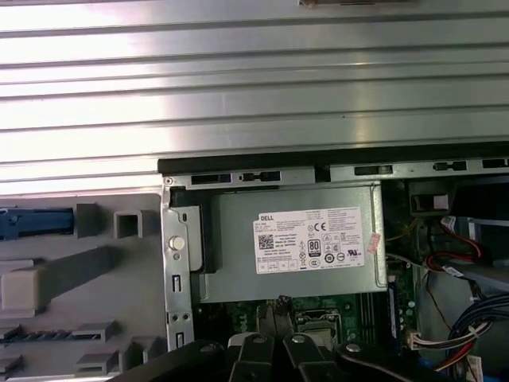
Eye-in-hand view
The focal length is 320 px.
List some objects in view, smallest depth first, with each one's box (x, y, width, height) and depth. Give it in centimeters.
1. black cable bundle: [443, 294, 66, 84], 30.4 cm
2. green motherboard: [224, 262, 192, 91], 35.9 cm
3. gray plastic panel: [0, 194, 165, 186], 36.6 cm

